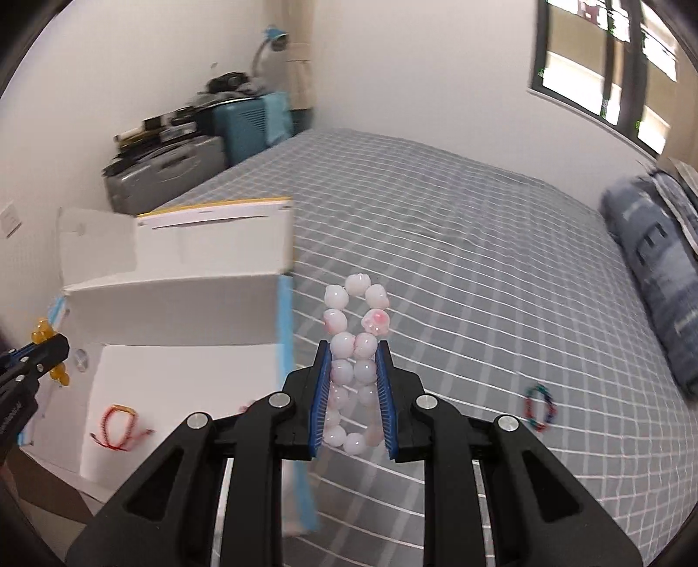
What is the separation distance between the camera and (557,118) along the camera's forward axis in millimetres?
660

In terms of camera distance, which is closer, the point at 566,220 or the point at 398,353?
the point at 398,353

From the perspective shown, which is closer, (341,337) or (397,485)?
(341,337)

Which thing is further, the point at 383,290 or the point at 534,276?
the point at 534,276

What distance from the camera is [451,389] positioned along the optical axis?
0.30 m

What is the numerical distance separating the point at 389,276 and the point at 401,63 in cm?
98.3

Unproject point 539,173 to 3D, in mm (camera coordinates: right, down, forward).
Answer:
(786, -458, 839)

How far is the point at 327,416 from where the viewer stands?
10.5cm

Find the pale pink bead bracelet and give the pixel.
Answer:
[355,331]

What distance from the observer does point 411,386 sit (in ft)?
0.27

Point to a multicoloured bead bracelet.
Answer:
[540, 408]

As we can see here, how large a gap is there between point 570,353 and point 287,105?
1.31m

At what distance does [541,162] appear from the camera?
808mm

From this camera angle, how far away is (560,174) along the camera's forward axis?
30.95 inches

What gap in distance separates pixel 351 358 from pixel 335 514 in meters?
0.21

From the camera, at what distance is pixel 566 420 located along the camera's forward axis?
246 millimetres

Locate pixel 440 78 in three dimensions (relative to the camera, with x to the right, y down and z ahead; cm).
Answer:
(36.1, -82.6, 80.5)

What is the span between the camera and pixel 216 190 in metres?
0.71

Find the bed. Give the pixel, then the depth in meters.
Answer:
(458,227), 0.631 meters

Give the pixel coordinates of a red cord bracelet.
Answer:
(120,425)

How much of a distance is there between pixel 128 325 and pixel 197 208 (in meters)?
0.26
